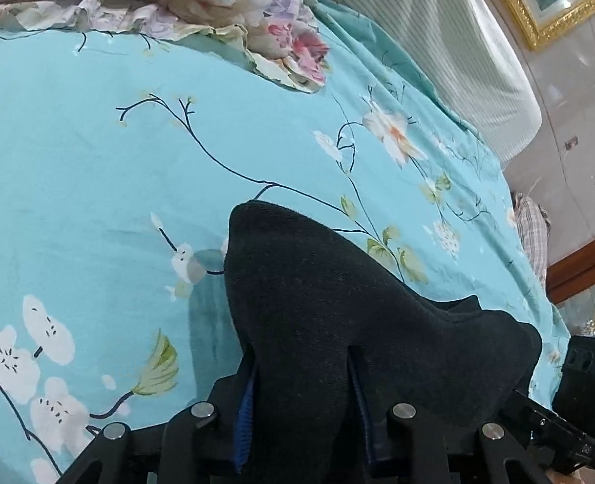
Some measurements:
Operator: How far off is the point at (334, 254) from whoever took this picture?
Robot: 13.1 cm.
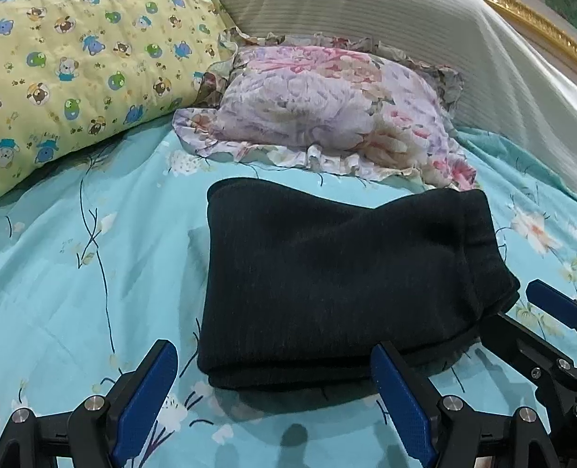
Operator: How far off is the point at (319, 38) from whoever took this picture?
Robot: 42.9 cm.
